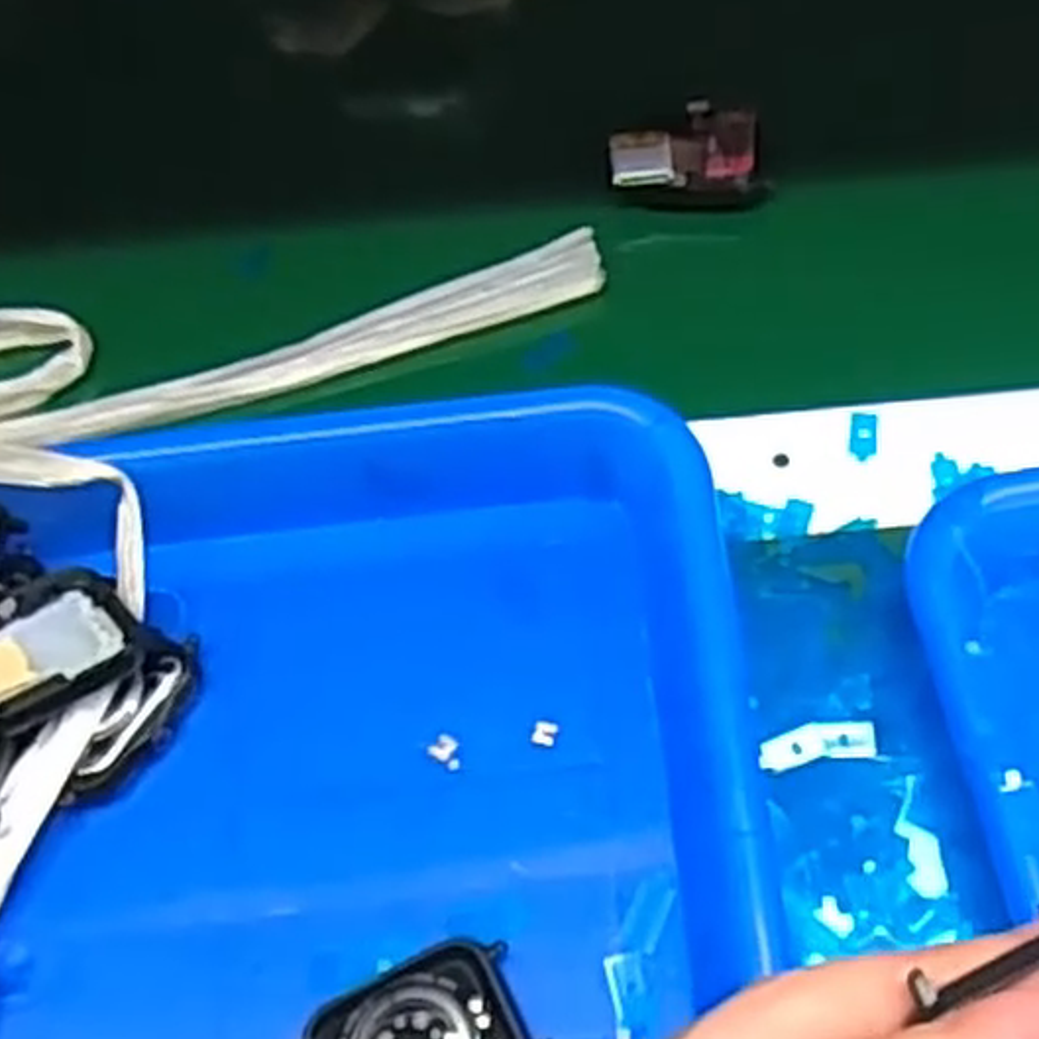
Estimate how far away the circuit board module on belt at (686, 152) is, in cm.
44.4
